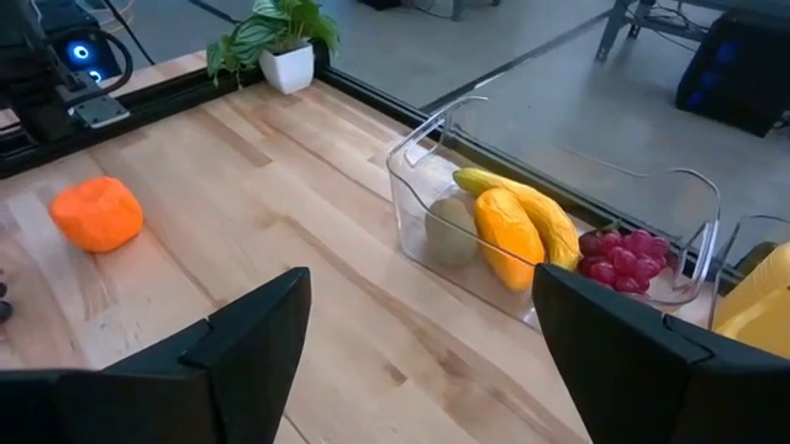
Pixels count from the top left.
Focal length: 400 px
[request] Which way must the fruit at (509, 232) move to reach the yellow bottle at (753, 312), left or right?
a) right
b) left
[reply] a) right
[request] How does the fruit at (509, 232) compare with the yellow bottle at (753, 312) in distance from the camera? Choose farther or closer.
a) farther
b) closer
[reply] a) farther
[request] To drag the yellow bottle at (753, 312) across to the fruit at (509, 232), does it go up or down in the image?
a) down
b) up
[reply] b) up
